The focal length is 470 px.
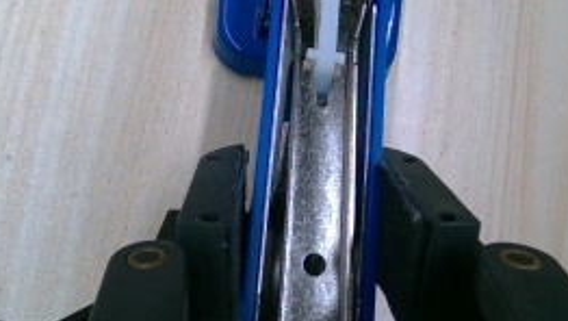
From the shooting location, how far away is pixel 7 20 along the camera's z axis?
0.408 feet

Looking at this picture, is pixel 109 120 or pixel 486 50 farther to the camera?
pixel 486 50

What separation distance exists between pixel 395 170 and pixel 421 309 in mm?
25

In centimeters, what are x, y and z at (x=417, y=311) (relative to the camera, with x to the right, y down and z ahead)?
(2.2, 2.4, 7.5)

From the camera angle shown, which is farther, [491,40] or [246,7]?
[491,40]

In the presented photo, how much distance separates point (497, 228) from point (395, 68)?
54 mm

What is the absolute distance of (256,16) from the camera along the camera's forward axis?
116mm

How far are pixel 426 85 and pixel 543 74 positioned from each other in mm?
38

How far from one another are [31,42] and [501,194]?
135 millimetres

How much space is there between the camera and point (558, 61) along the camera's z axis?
0.480 feet

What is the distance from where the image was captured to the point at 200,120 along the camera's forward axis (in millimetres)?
126

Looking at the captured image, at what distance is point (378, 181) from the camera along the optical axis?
0.088 metres

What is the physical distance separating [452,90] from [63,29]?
0.358 feet

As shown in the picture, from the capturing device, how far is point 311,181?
0.088 m

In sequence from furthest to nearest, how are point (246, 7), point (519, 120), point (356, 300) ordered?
1. point (519, 120)
2. point (246, 7)
3. point (356, 300)

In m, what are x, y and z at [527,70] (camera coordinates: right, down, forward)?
(0.073, -0.027, 0.144)

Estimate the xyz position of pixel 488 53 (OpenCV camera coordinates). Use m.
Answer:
(0.061, -0.032, 0.143)

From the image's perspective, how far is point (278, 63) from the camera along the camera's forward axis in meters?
0.093

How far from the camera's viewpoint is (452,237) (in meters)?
0.070

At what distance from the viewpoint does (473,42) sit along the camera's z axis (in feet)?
0.470

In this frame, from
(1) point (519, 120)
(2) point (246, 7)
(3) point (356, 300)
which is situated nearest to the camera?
(3) point (356, 300)

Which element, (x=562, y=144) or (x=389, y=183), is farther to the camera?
(x=562, y=144)

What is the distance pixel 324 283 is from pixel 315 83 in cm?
3.8
